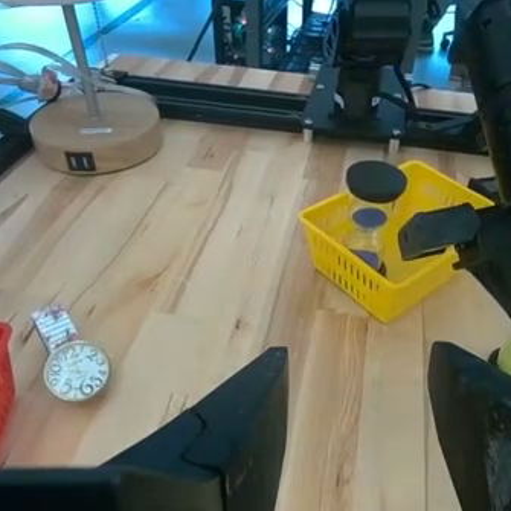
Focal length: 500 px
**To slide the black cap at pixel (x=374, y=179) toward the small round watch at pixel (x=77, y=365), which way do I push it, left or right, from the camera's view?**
left

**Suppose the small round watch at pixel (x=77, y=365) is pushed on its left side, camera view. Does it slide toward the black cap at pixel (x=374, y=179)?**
yes

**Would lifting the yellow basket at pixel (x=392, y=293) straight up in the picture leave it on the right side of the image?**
yes

